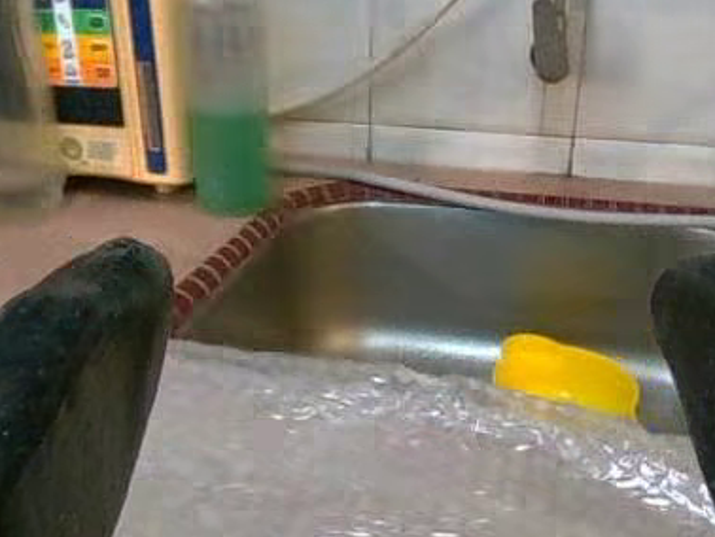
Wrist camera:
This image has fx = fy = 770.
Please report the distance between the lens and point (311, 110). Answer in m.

0.719

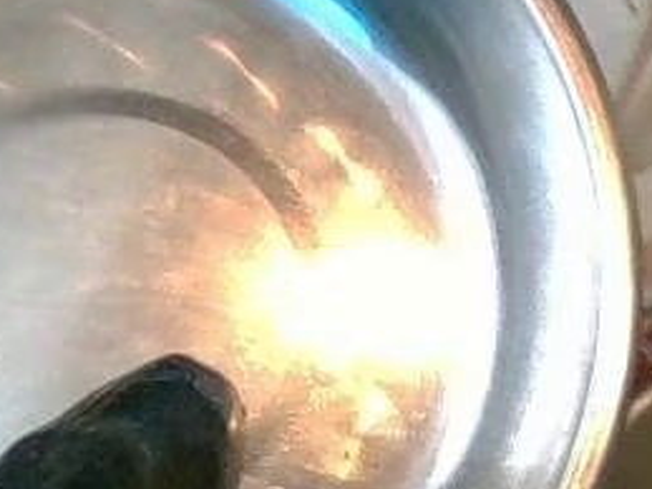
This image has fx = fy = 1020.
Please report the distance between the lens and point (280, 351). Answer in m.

0.160

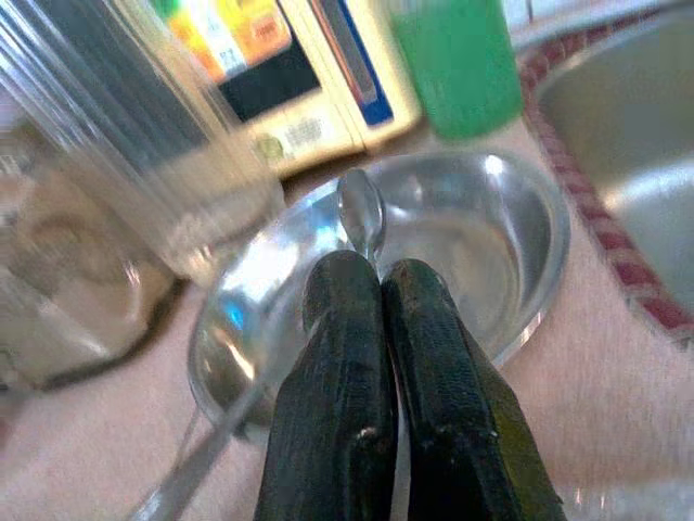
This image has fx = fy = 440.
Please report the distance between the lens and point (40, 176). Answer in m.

0.217

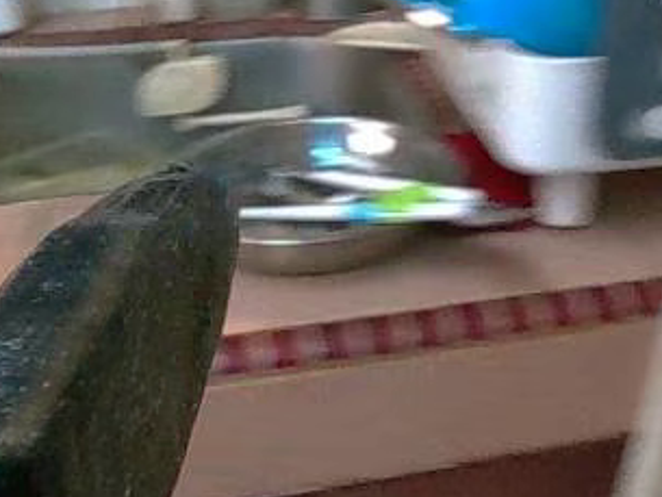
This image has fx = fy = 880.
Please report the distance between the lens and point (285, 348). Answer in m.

0.352

